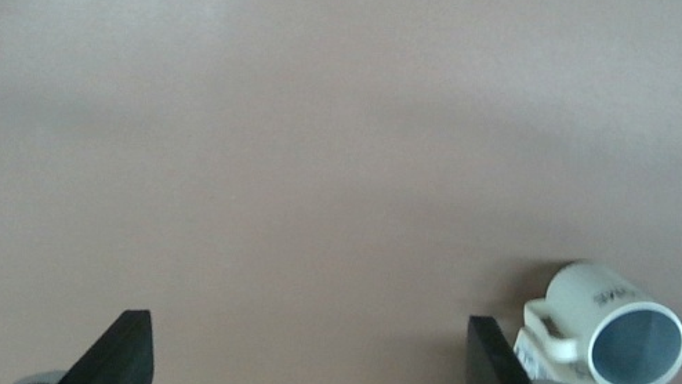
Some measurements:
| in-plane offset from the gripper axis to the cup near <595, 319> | Right: 22.2cm, then down: 11.2cm |
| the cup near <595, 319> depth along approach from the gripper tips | 27.6cm |
